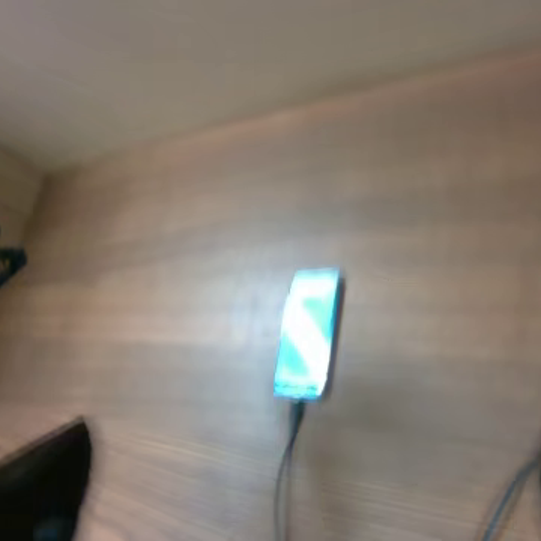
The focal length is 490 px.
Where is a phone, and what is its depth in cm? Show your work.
Position in the image: (313, 302)
Endpoints: (300, 398), (317, 269)
Size in the image = √((317 − 300)² + (398 − 269)²) = 130 px
Physical size ≈ 15.8 cm
Distance = focal length × physical size / size in the image = 490 × 15.8 / 130 = 59.6 cm
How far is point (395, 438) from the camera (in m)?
0.49
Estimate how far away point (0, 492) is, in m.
0.07
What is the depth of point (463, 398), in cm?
47.0
